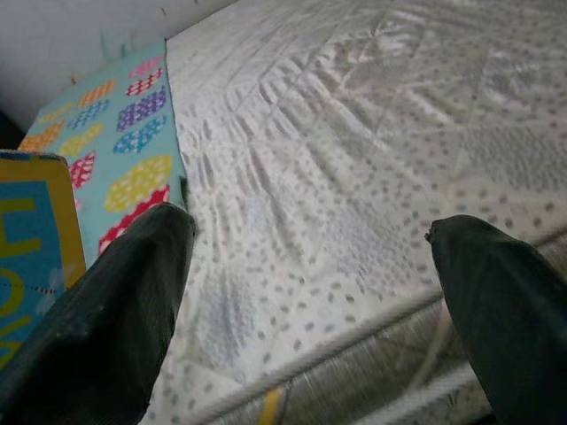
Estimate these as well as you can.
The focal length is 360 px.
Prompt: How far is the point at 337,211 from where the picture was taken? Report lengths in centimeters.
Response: 37 cm.

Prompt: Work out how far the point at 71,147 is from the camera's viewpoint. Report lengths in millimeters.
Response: 863 mm.

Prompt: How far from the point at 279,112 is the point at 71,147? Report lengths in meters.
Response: 0.58 m.

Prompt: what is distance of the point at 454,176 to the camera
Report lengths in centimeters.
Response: 34 cm.

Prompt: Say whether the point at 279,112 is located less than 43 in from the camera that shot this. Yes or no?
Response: Yes.

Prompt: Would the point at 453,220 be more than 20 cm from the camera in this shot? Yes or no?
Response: No.

